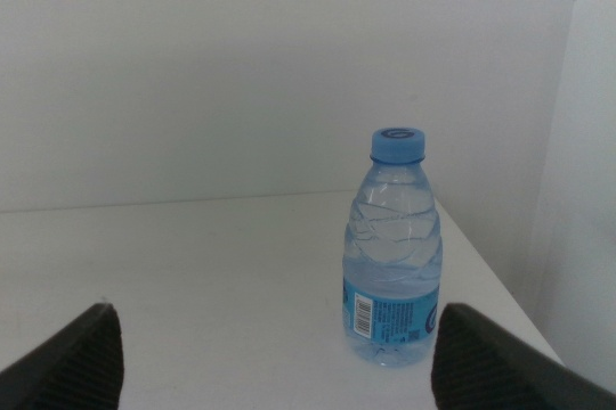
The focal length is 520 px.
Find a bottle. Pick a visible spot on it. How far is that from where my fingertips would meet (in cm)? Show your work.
Where the fingertips would meet: at (279, 341), depth ≈ 11.9 cm
Bottle: at (394, 248), depth ≈ 33.4 cm
Forward = object depth - fingertip depth = 33.4 - 11.9 = 21.5 cm
Right of the fingertips ≈ 8.6 cm
Down from the fingertips ≈ -0.2 cm
Distance = √(forward² + right² + down²) = √(21.5² + 8.6² + (-0.2)²) = 23.2 cm
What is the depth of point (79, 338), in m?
0.096
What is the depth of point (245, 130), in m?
0.621
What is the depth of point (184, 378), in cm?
36.3
